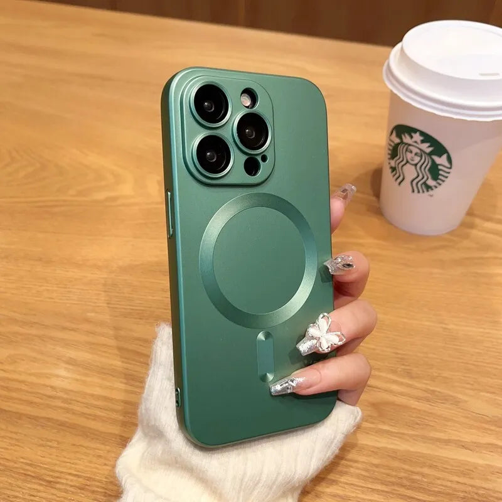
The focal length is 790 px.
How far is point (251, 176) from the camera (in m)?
0.32
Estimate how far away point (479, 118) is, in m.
0.36
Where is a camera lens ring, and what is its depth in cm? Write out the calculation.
Pixel: (213, 154)
Opposite edges: (204, 134), (221, 177)
Apparent size = √((221 - 204)² + (177 - 134)²) = 46 px
Physical size ≈ 1.8 cm
Distance = focal length × physical size / apparent size = 790 × 1.8 / 46 = 30.9 cm
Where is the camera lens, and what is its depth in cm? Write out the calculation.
Pixel: (211, 103)
Opposite edges: (203, 85), (218, 122)
Apparent size = √((218 - 203)² + (122 - 85)²) = 40 px
Physical size ≈ 1.6 cm
Distance = focal length × physical size / apparent size = 790 × 1.6 / 40 = 31.6 cm
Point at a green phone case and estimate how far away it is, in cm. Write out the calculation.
Pixel: (246, 256)
Opposite edges: (243, 438), (249, 74)
Apparent size = √((249 - 243)² + (438 - 74)²) = 364 px
Physical size ≈ 14.5 cm
Distance = focal length × physical size / apparent size = 790 × 14.5 / 364 = 31.5 cm
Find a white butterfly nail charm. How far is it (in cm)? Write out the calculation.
Pixel: (324, 334)
Opposite edges: (314, 323), (336, 346)
Apparent size = √((336 - 314)² + (346 - 323)²) = 32 px
Physical size ≈ 1.3 cm
Distance = focal length × physical size / apparent size = 790 × 1.3 / 32 = 32.1 cm
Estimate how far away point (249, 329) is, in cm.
31.2
